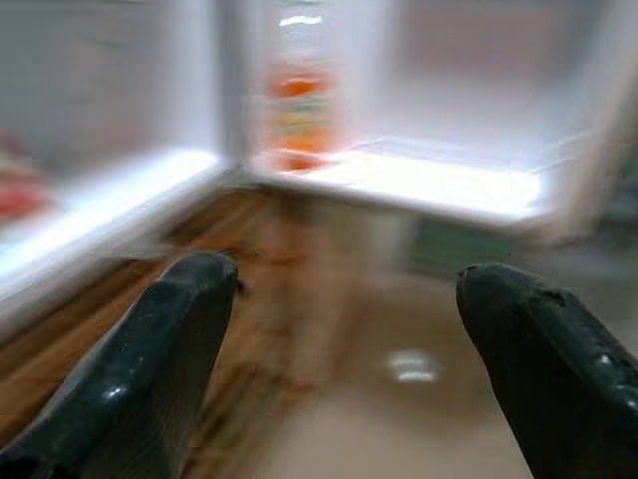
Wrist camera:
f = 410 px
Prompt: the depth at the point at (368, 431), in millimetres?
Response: About 890 mm.

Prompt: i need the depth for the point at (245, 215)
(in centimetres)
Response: Approximately 49.1 cm.

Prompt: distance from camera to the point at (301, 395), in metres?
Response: The camera is 0.893 m from the point at (301, 395).

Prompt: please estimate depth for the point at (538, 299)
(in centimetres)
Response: The point at (538, 299) sits about 7.2 cm away.

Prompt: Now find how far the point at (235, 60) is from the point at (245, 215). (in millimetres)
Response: The distance is about 180 mm.

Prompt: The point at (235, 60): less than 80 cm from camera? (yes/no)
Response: yes

